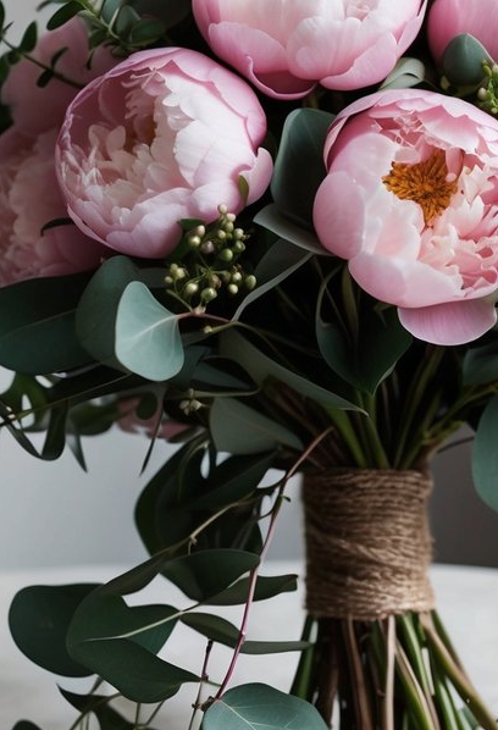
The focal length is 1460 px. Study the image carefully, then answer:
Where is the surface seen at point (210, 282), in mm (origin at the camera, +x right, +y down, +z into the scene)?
(-15, -33, 576)

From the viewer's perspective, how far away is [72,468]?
187cm

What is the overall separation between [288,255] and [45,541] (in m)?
1.33

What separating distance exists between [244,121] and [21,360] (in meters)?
0.14

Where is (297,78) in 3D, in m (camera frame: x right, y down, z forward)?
(0.02, -0.12, 0.61)

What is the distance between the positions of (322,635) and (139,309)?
27cm

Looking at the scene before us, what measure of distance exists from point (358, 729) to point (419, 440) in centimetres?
15

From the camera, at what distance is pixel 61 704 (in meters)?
0.94

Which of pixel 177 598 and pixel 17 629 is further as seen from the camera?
pixel 177 598

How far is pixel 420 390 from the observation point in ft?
2.26

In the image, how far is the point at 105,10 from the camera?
646 millimetres

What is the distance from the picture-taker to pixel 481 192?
0.57 metres

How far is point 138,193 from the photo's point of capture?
59 cm

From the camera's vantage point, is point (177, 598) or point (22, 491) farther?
point (22, 491)

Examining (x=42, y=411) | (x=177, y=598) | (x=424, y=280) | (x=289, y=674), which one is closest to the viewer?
(x=424, y=280)

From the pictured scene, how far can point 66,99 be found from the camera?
70cm

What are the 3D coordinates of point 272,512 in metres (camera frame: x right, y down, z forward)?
(0.01, 0.06, 0.65)

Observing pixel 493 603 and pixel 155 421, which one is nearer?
pixel 155 421

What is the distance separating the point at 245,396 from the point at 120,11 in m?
0.19

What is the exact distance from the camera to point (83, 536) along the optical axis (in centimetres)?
189

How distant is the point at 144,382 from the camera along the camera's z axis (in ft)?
2.25

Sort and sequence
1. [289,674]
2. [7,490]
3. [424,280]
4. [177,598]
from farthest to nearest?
[7,490], [177,598], [289,674], [424,280]

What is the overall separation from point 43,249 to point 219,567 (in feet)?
0.53
